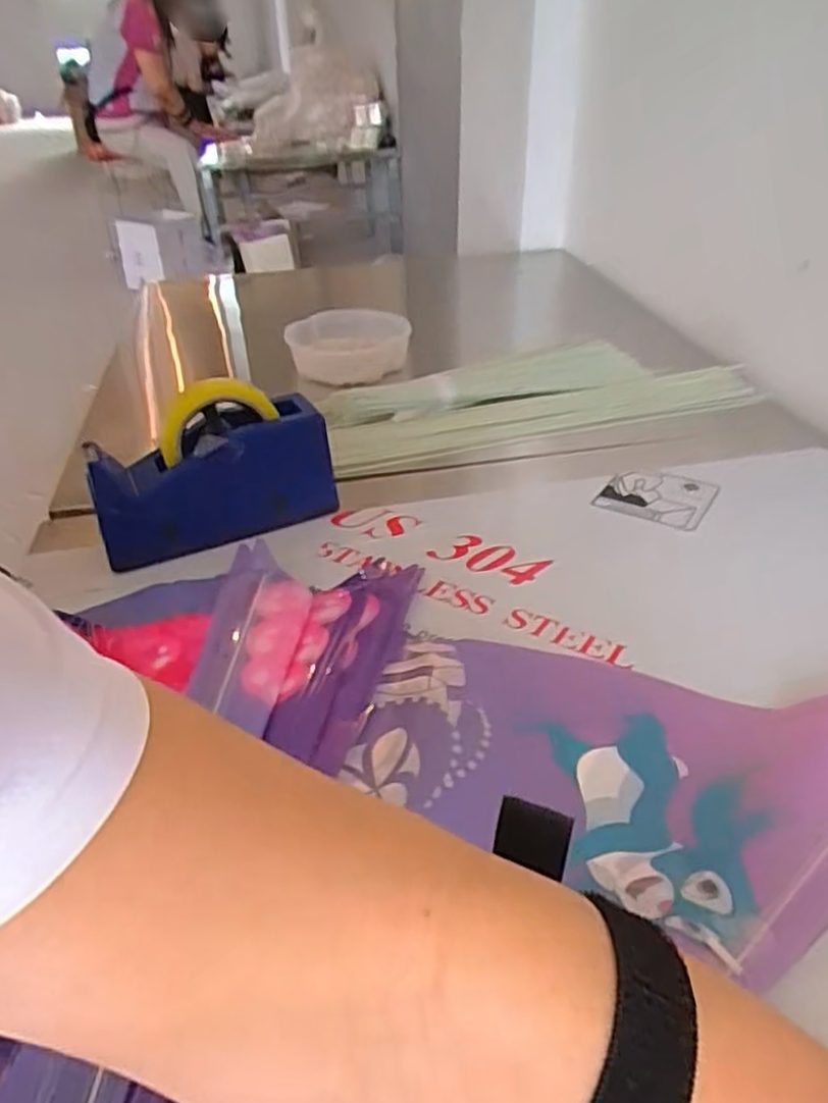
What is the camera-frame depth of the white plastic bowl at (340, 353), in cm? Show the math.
Edges: (284, 341), (410, 341)
Real size parallel to the image plane ≈ 16.1 cm
Size in the image = 410 - 284 = 126 px
Focal length ≈ 740 px
Depth = focal length · real size / size in the image = 740 · 16.1 / 126 = 94.6 cm
